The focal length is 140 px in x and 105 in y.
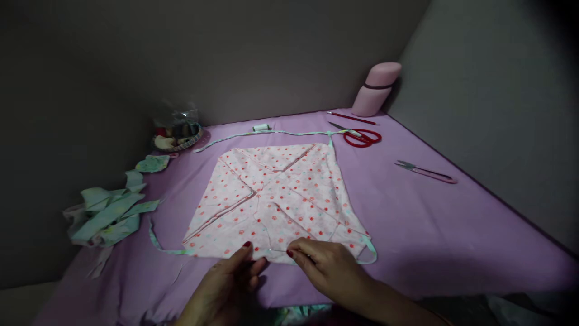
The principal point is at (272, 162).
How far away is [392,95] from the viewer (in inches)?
15.78

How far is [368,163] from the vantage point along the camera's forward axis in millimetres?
332

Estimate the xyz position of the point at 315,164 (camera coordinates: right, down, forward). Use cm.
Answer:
(10.3, 0.5, 33.7)

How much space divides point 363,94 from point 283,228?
0.52 meters

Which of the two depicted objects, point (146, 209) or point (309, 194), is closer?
point (309, 194)

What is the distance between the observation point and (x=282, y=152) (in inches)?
15.10

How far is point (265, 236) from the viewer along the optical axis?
0.24 m

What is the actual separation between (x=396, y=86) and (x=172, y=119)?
27.10 inches

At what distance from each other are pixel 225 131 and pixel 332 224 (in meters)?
0.48

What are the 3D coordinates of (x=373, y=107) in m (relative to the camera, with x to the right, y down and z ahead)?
(0.308, -0.228, 0.430)

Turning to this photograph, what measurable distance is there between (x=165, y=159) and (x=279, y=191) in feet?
1.20

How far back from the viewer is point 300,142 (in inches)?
16.22

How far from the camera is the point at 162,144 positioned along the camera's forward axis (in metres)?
0.42

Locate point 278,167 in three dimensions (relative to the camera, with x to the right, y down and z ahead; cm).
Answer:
(1.5, 1.3, 34.2)

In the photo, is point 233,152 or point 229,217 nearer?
point 229,217

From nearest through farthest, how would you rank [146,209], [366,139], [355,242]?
[355,242] → [146,209] → [366,139]

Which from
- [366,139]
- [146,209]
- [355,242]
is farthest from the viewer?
[366,139]

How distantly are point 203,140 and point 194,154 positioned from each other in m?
0.09

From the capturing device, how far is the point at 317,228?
0.25 metres

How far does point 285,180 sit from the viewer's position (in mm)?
320

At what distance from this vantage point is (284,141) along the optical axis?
1.403ft

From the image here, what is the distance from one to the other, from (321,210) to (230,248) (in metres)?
0.18
